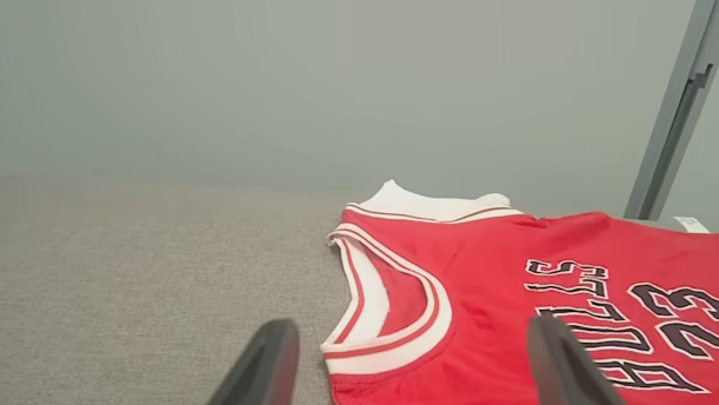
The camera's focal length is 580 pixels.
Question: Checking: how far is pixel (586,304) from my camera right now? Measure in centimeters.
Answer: 36.2 centimeters

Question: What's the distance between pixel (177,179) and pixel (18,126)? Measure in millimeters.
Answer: 207 millimeters

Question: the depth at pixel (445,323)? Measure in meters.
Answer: 0.323 meters

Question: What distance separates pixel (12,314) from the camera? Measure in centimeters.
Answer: 31.6 centimeters

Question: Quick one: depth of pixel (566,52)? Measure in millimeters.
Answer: 804 millimeters

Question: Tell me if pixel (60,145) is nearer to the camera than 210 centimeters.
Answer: Yes

